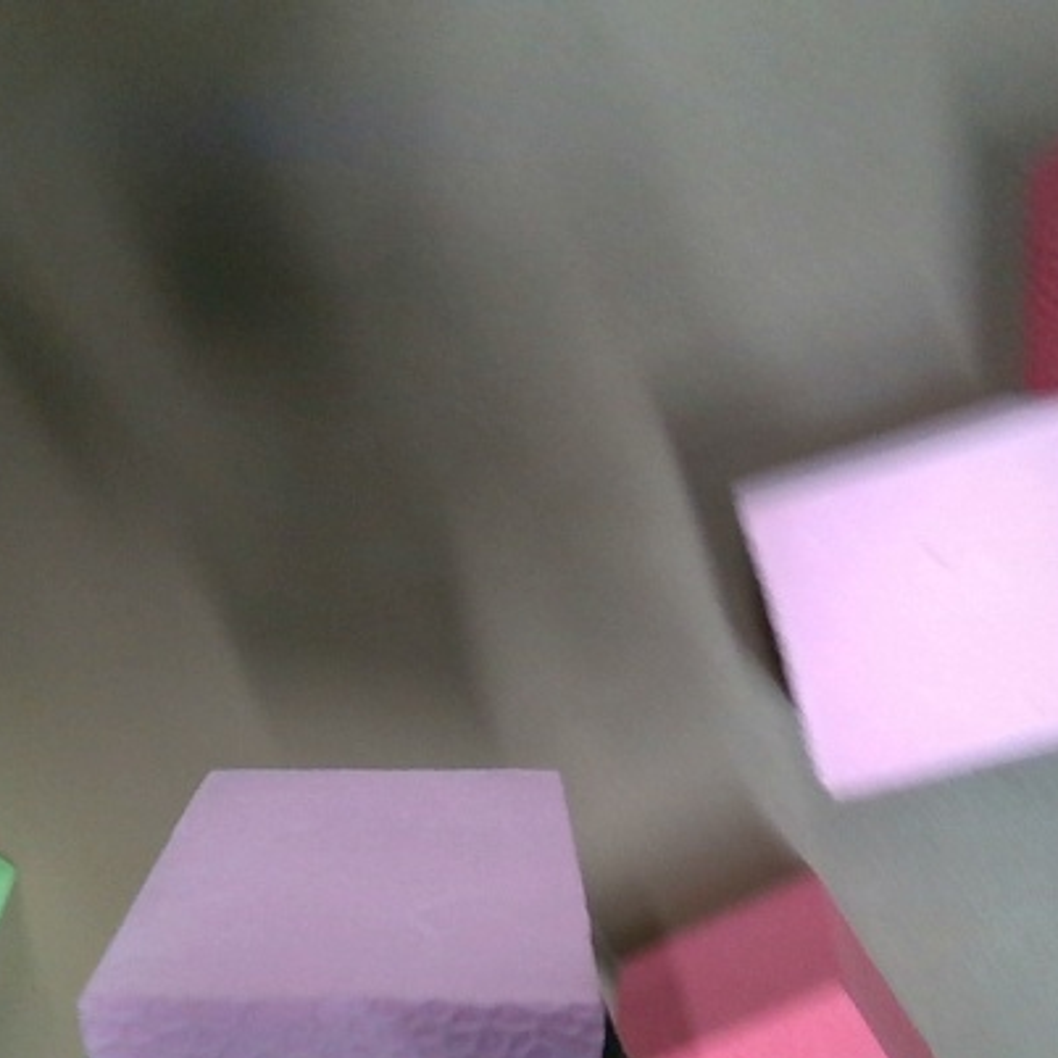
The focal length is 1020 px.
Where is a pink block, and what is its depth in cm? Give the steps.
Position in the image: (343, 1011)
Endpoints: (82, 1017), (604, 1017)
Span in pixels = 604 - 82 = 522 px
Physical span ≈ 5.8 cm
Distance = focal length · physical span / span in pixels = 1020 · 5.8 / 522 = 11.3 cm
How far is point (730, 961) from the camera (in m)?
0.243
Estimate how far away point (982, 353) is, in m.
0.228
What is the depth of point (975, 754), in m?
0.189
